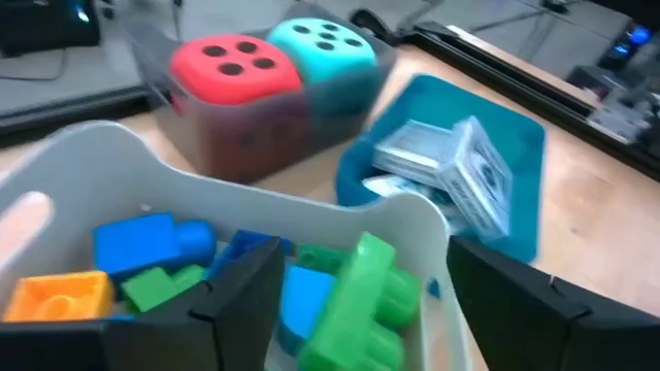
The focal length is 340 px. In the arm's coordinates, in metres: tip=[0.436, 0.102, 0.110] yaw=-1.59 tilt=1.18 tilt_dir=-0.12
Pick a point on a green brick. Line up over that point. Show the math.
Green brick: at (367, 303)
Going straight down, the gripper lands at: (329, 314)
Gap right in the image ≈ 0.018 m
Gap up in the image ≈ 0.007 m
Image right, in the arm's axes = (cos(yaw), sin(yaw)) = (cos(-1.59), sin(-1.59)) = (-0.019, -1.000)
Image up, in the arm's axes = (-sin(yaw), cos(yaw)) = (1.000, -0.019)
Move = gap right × image right + gap up × image up = 0.018 × (-0.019, -1.000) + 0.007 × (1.000, -0.019) = (0.007, -0.018) m
New position = tip + move = (0.436, 0.102) + (0.007, -0.018) = (0.443, 0.084) m
Length of the move = √(0.007² + (-0.018)²) = 0.019 m
Lined up already (within 0.02 m)? 0.019 < 0.02, so yes
